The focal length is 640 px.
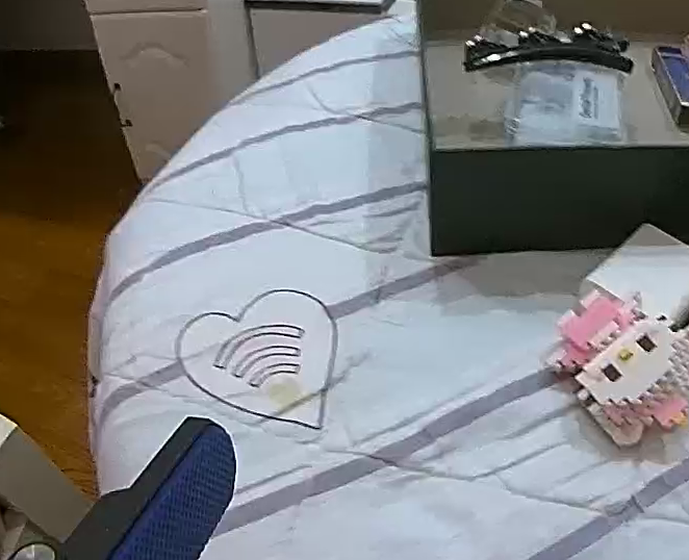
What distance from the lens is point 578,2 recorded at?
0.391m

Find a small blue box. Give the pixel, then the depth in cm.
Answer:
(679, 84), 32.2 cm

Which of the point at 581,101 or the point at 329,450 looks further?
the point at 581,101

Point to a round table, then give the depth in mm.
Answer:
[510, 553], 178 mm

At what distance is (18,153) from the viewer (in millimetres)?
1667

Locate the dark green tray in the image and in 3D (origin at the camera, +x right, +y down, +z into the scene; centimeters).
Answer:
(677,204), at (13.8, -3.1, 24.2)

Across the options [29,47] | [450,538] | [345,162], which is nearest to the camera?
[450,538]

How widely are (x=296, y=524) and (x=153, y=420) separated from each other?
6.9 centimetres

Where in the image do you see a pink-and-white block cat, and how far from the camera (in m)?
(630, 360), 0.194 m

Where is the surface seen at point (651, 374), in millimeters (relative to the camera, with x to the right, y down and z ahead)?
(98, 32, 190)

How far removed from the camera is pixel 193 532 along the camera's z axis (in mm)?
97

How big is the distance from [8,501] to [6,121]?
1629mm

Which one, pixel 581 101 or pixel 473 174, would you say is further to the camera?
pixel 581 101

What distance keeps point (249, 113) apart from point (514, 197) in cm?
18.1

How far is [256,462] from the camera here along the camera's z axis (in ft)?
0.695

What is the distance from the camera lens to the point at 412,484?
0.655 ft

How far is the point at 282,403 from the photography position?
227 millimetres

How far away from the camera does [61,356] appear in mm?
1168

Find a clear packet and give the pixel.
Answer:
(567, 105)

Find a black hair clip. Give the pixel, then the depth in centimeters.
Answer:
(546, 51), 30.9 centimeters

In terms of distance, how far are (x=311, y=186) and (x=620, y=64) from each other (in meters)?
0.174

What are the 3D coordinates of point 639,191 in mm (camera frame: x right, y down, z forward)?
(119, -36, 238)

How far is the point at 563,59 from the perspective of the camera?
31.3cm
